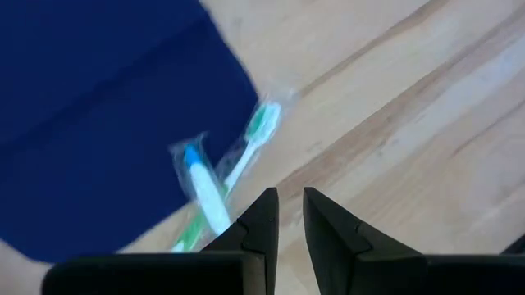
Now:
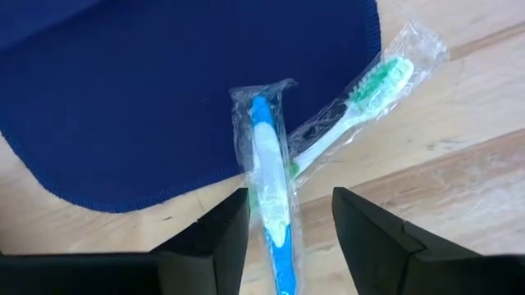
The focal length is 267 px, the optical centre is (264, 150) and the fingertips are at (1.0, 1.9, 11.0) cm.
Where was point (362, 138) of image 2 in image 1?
[263, 155]
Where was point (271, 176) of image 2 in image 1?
[210, 198]
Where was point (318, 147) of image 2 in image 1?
[237, 169]
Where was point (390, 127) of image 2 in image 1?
[279, 144]
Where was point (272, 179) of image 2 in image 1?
[212, 200]
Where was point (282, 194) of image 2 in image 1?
[222, 208]
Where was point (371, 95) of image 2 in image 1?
[258, 129]
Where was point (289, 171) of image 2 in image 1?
[222, 191]
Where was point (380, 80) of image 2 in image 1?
[260, 121]
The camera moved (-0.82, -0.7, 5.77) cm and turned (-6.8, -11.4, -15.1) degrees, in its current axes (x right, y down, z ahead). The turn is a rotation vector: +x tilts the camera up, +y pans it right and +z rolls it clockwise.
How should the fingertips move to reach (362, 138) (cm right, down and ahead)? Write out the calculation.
Same point in image 1: (263, 155)
Lens distortion: small
With the camera's turn undone = (263, 155) rotated by (6.8, 11.4, 15.1) degrees = (319, 130)
Parallax in x = 319 - 362 = -43 px
Pixels from centre = 319 - 264 = 55 px
Depth = (focal length · move right - pixels from centre · move ahead) / parallax = (267 · (-0.82) - 55 · 5.77) / (-43) = (-218.94 - 317.35) / (-43) = -536.29 / (-43) = 12.5 cm
Right of the camera = (x - centre x) · depth / focal length = (362 - 264) · 12.5 / 267 = 4.6 cm
Down from the camera = (y - centre y) · depth / focal length = (138 - 150) · 12.5 / 267 = -0.6 cm
From the fingertips = (right, down, depth) - fingertips = (4.6, -0.6, 12.5) - (1.0, 1.9, 11.0) = (3.6, -2.5, 1.5) cm
If I closed now, would that point be between the fingertips? no
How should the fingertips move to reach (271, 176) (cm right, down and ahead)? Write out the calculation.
Same point in image 1: (210, 198)
Lens distortion: small
With the camera's turn undone = (210, 198) rotated by (6.8, 11.4, 15.1) degrees = (257, 157)
Parallax in y = 157 - 176 = -19 px
Pixels from centre = 157 - 150 = 7 px
Depth = (focal length · move down - pixels from centre · move ahead) / parallax = (267 · (-0.7) - 7 · 5.77) / (-19) = (-186.9 - 40.39) / (-19) = -227.29 / (-19) = 12.0 cm
Right of the camera = (x - centre x) · depth / focal length = (271 - 264) · 12.0 / 267 = 0.3 cm
Down from the camera = (y - centre y) · depth / focal length = (176 - 150) · 12.0 / 267 = 1.2 cm
From the fingertips = (right, down, depth) - fingertips = (0.3, 1.2, 12.0) - (1.0, 1.9, 11.0) = (-0.7, -0.7, 1.0) cm
If I closed now, would that point be between the fingertips? maybe
